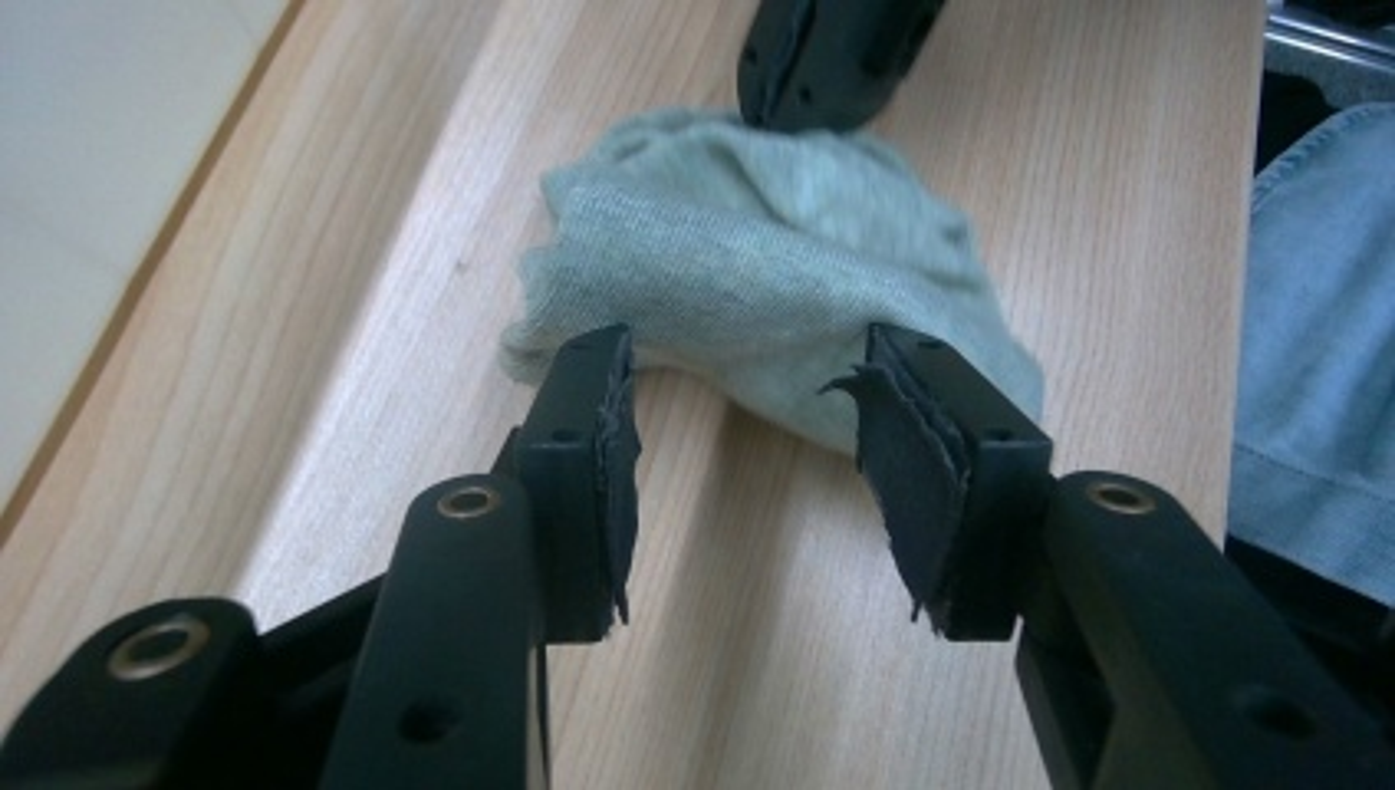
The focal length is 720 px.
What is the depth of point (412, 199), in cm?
15.1
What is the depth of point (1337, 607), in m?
0.177
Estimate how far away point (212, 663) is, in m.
0.054
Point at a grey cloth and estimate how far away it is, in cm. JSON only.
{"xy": [751, 238], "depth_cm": 10.2}
